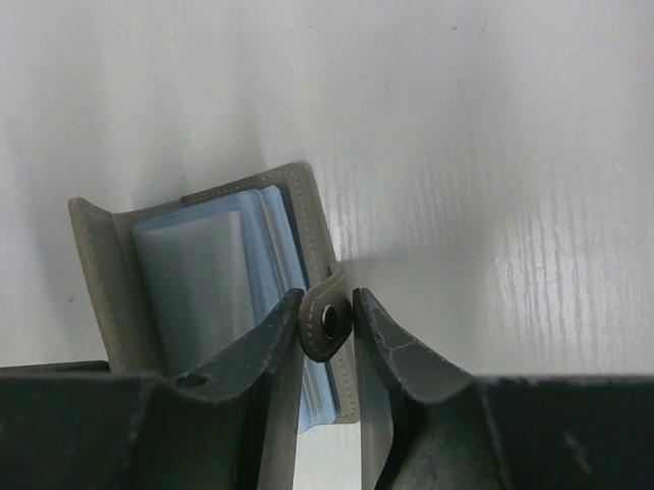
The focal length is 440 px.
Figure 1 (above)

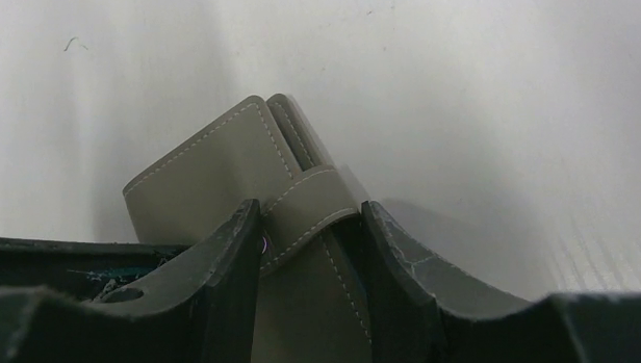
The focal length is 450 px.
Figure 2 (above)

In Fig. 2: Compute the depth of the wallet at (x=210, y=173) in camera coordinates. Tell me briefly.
Roughly 172 mm.
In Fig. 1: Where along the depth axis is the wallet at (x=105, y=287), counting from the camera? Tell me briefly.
The depth is 162 mm.
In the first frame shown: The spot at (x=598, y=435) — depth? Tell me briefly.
31 mm, roughly.
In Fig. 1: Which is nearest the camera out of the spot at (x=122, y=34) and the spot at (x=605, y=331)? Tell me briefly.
The spot at (x=605, y=331), by the look of it.
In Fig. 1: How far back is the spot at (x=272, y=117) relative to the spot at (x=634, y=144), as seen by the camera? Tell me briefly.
Something like 37 mm.
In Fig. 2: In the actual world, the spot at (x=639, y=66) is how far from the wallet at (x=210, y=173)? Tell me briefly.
147 mm
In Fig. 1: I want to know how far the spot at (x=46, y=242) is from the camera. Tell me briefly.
Around 218 mm.
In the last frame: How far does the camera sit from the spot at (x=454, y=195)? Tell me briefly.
147 mm or so.
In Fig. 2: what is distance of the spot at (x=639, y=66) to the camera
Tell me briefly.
It's about 135 mm away.
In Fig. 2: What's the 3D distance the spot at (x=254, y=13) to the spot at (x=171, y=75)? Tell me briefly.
I get 48 mm.
